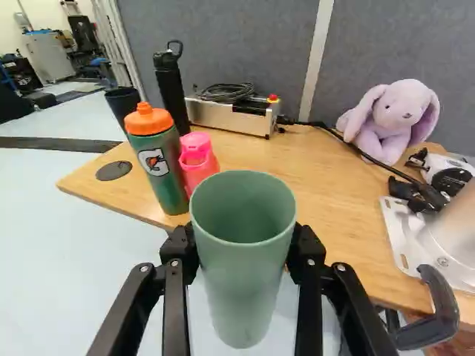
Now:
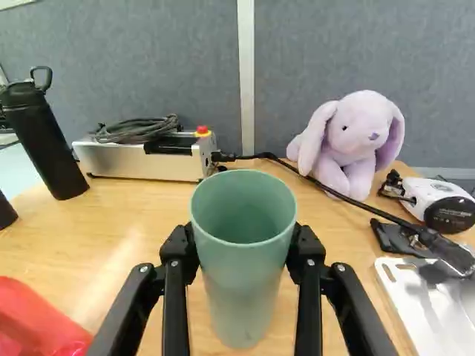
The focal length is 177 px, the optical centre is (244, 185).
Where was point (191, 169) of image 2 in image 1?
[261, 127]
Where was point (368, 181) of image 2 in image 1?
[399, 152]
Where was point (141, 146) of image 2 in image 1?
[230, 105]
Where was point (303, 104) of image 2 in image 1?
[361, 83]
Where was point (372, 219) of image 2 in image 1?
[390, 176]
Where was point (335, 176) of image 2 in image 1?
[373, 145]
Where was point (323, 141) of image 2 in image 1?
[368, 116]
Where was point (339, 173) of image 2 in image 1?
[376, 143]
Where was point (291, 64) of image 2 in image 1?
[357, 46]
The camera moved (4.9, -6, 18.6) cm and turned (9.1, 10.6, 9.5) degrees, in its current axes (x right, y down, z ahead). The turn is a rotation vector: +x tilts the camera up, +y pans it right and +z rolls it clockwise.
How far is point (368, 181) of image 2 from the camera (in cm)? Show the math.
In image 1: (399, 152)
Lens distortion: small
Without the rotation = (399, 152) rotated by (-9.1, -10.6, -9.5) degrees = (342, 164)
Disparity in x = 342 - 368 = -26 px
Pixels from centre = 342 - 244 = 98 px
Depth = (focal length * move right - pixels from centre * move ahead) / disparity = (177 * 4.9 - 98 * 18.6) / (-26) = (867.3 - 1822.8) / (-26) = -955.5 / (-26) = 36.8 cm
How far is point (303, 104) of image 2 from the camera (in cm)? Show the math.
In image 1: (361, 83)
Lens distortion: small
Without the rotation = (361, 83) rotated by (-9.1, -10.6, -9.5) degrees = (299, 112)
Disparity in y = 112 - 104 = 8 px, too small to triangulate
Estimated depth ~ 51.7 cm
